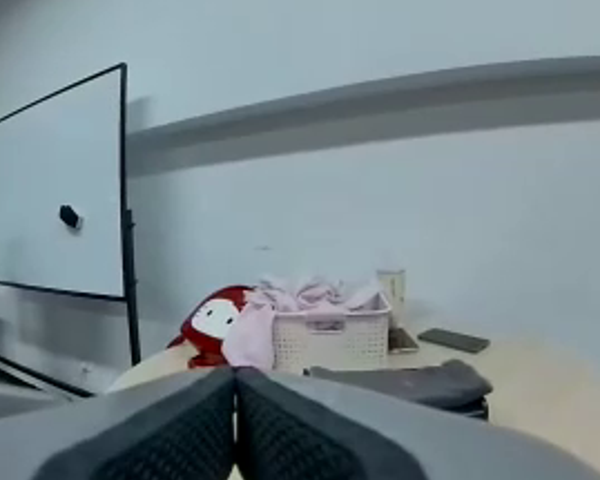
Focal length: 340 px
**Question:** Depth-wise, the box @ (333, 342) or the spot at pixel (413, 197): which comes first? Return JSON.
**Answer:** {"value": "box @ (333, 342)"}

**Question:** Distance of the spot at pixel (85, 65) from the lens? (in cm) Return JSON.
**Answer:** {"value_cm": 126.4}

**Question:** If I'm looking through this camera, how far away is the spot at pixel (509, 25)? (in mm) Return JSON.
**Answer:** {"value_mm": 829}

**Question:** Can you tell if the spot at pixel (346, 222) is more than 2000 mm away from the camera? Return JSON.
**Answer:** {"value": false}

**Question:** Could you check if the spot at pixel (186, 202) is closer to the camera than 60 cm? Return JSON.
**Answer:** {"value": false}

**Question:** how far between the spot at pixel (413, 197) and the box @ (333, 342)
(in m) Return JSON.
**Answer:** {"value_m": 0.623}

